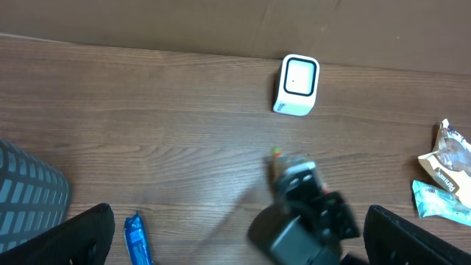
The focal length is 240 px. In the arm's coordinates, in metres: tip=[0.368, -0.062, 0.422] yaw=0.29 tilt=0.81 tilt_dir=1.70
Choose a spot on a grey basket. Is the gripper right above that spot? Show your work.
Grey basket: at (34, 186)
Going straight down, the gripper lands at: (201, 218)
Error right in the picture ≈ -0.239 m
Error up in the picture ≈ 0.037 m
Picture right, in the arm's axes = (cos(yaw), sin(yaw)) = (cos(0.29), sin(0.29)) = (0.958, 0.286)
Picture up, in the arm's axes = (-sin(yaw), cos(yaw)) = (-0.286, 0.958)
Move = error right * picture right + error up * picture up = -0.239 * (0.958, 0.286) + 0.037 * (-0.286, 0.958) = (-0.240, -0.033) m
New position = tip + move = (0.368, -0.062) + (-0.240, -0.033) = (0.128, -0.095) m
Length of the move = sqrt((-0.240)^2 + (-0.033)^2) = 0.242 m
Lined up (within 0.02 m)? 0.242 >= 0.02, so no
